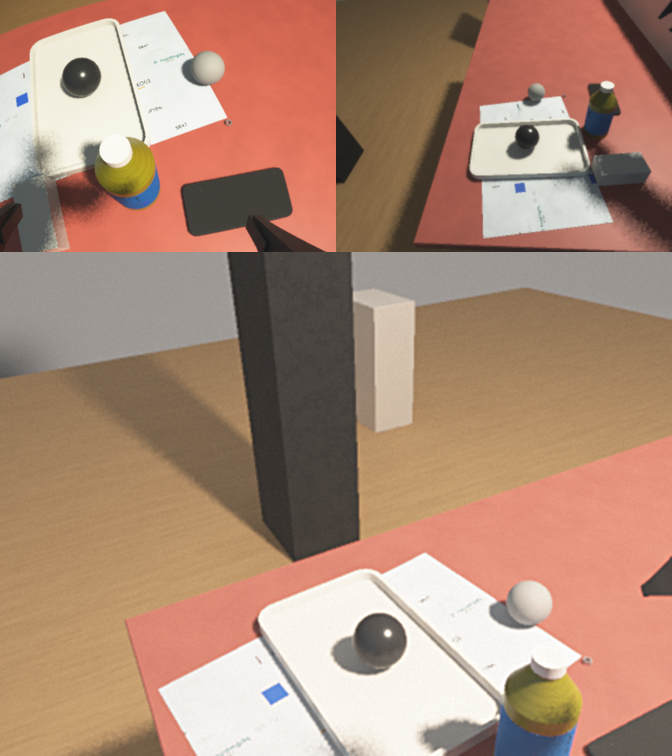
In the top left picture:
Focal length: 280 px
Give the fingertip-relative position of the block, gripper frame. (Unit: cm) Number only. Positive means right and down and forward.
Answer: -13.8, 13.9, 22.5
Give the fingertip-relative position of the ball at pixel x=207, y=68, gripper frame. (Unit: cm) Number only. Use signs: + is right and down and forward.
Answer: 10.3, -5.6, 33.8
Where's the tray relative to the claw, left or right?
Answer: left
